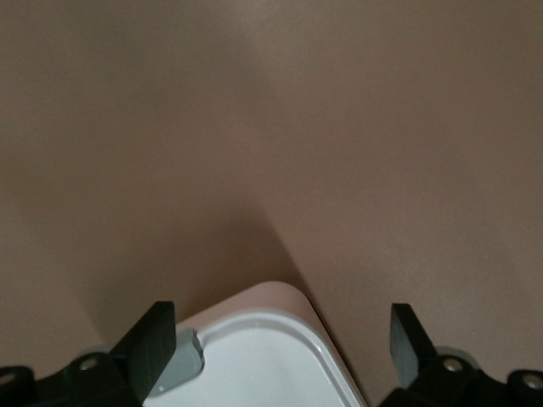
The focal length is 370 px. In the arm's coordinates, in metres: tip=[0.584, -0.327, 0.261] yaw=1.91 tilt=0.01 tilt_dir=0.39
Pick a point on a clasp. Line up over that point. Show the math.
Clasp: at (184, 362)
Going straight down, the gripper lands at: (296, 217)
Offset right in the image ≈ -0.082 m
Offset up in the image ≈ -0.079 m
Image right, in the arm's axes = (cos(yaw), sin(yaw)) = (cos(1.91), sin(1.91)) = (-0.333, 0.943)
Image up, in the arm's axes = (-sin(yaw), cos(yaw)) = (-0.943, -0.333)
Move = offset right · image right + offset up · image up = -0.082 · (-0.333, 0.943) + (-0.079) · (-0.943, -0.333) = (0.102, -0.051) m
Goal = tip + move = (0.584, -0.327) + (0.102, -0.051) = (0.686, -0.378) m
Length of the move = √(0.102² + (-0.051)²) = 0.114 m
Already lined up (within 0.02 m)? 0.114 ≥ 0.02, so no
